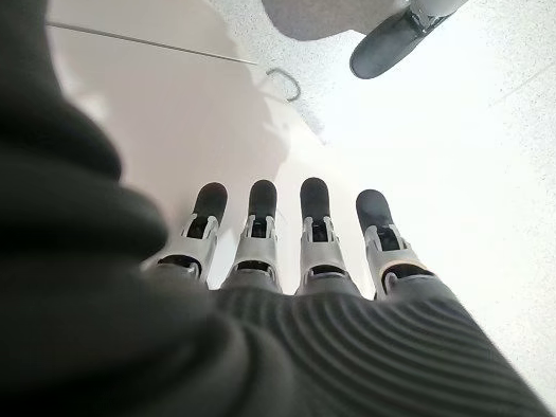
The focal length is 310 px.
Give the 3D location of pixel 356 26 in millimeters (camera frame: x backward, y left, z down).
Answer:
(-511, -127, -297)

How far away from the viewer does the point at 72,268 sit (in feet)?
0.17

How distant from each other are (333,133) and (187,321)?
0.55 m

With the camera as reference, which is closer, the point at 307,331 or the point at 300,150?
the point at 307,331

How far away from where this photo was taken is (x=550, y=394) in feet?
2.20

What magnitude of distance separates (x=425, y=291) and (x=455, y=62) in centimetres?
55.5

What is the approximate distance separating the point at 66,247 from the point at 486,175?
642mm

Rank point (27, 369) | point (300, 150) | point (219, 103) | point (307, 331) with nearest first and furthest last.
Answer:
point (27, 369)
point (307, 331)
point (219, 103)
point (300, 150)

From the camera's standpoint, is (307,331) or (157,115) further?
(157,115)

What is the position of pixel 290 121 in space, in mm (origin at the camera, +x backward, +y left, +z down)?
(-483, -19, -136)

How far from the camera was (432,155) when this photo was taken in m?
0.56

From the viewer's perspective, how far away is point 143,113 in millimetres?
172

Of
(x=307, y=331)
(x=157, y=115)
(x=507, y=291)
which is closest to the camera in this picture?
(x=307, y=331)

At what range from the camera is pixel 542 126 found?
52.1cm

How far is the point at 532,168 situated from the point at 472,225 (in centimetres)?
13.0

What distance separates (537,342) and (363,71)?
0.62 m

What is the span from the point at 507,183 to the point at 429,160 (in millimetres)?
136

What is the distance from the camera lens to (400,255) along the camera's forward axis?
95mm

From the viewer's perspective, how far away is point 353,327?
6.7 cm

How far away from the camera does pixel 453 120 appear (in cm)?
53.6

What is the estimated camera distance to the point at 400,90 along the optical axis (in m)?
0.53

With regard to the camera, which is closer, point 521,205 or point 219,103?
point 219,103

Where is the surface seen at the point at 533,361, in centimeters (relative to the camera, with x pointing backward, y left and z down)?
(-65.1, -50.8, 30.5)
